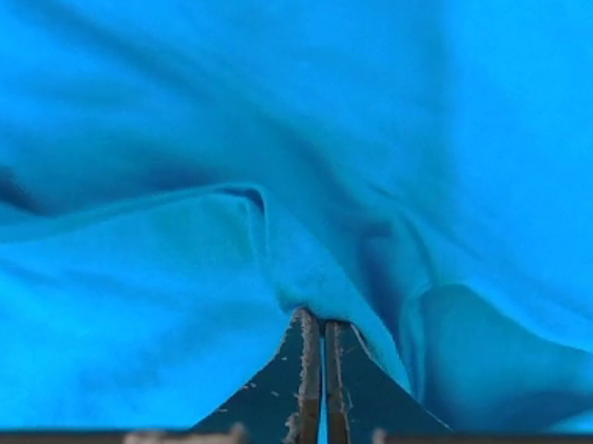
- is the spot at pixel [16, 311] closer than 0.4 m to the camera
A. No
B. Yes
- B
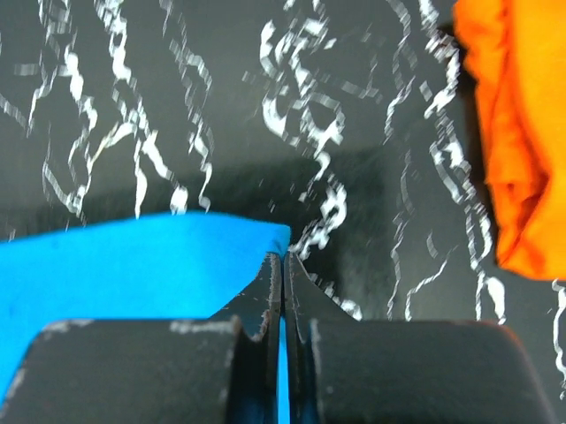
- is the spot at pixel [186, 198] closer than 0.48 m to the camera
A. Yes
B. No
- A
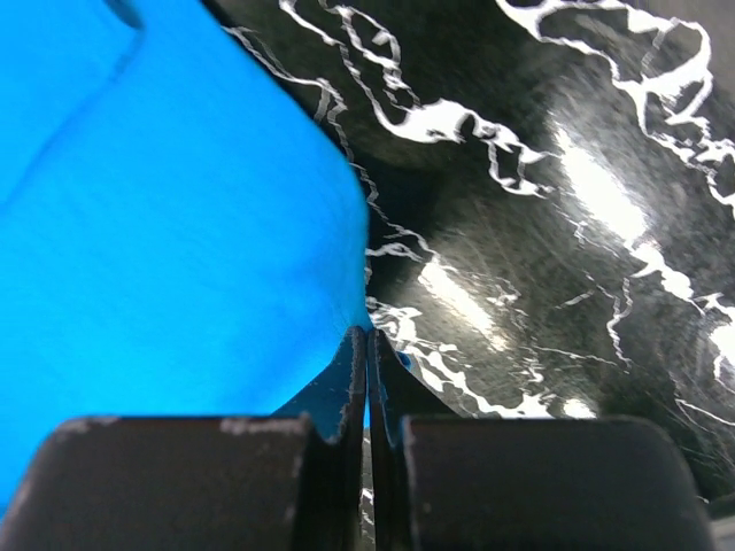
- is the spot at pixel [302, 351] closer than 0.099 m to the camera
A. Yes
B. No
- B
